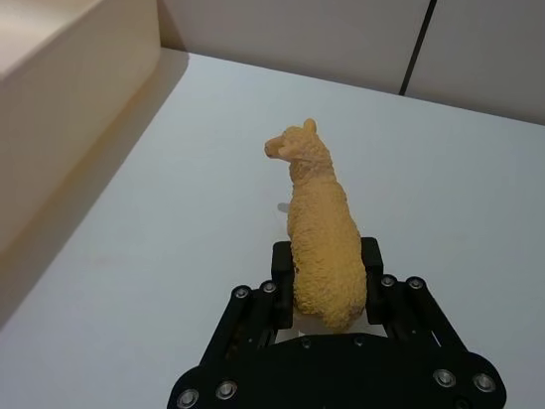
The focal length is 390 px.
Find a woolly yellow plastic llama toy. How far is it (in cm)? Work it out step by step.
Location: (318, 210)
Opposite edges: (288, 232), (353, 220)
Size in pixels = √((353 - 288)² + (232 - 220)²) = 66 px
True size ≈ 2.8 cm
Distance = focal length · true size / size in pixels = 390 · 2.8 / 66 = 16.5 cm
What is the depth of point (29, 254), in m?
0.18
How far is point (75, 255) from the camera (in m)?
0.18
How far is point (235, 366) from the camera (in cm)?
10.4
